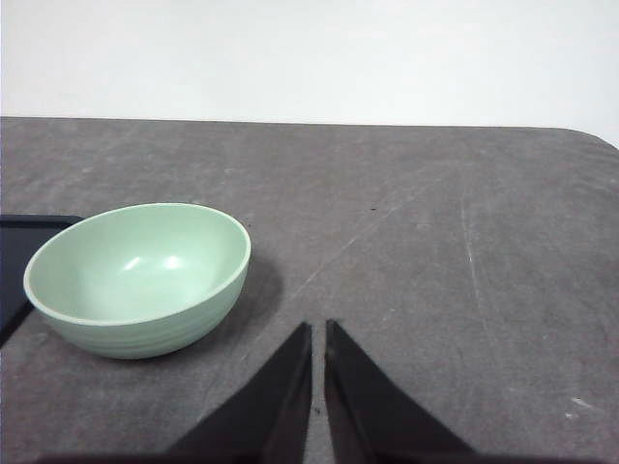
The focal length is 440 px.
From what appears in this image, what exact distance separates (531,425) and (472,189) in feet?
1.03

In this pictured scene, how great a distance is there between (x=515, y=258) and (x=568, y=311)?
0.233ft

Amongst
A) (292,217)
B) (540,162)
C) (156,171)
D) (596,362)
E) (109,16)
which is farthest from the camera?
(109,16)

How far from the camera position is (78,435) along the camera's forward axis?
9.21 inches

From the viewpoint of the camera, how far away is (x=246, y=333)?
0.997ft

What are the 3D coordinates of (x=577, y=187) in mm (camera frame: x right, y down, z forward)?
(310, -52, 525)

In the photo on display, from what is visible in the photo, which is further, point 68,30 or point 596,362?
point 68,30

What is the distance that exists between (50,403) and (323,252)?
225mm

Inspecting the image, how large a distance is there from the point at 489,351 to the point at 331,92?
503 mm

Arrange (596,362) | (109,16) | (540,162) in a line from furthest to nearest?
(109,16) > (540,162) > (596,362)

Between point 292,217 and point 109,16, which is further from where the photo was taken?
point 109,16

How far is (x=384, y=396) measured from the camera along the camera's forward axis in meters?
0.08

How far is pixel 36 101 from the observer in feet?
2.27

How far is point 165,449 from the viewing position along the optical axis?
0.23 meters

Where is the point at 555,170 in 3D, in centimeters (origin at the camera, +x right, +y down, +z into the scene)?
(30.8, -7.8, 57.0)

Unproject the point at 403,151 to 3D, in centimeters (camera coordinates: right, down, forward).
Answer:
(12.1, -11.2, 61.5)

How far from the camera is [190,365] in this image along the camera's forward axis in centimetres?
27.7

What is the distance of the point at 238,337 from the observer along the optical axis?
30.0 cm

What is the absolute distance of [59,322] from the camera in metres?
0.23

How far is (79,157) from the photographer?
56.0 centimetres

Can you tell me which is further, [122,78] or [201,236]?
[122,78]

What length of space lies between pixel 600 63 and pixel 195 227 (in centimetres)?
66.5

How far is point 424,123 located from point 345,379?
678 mm
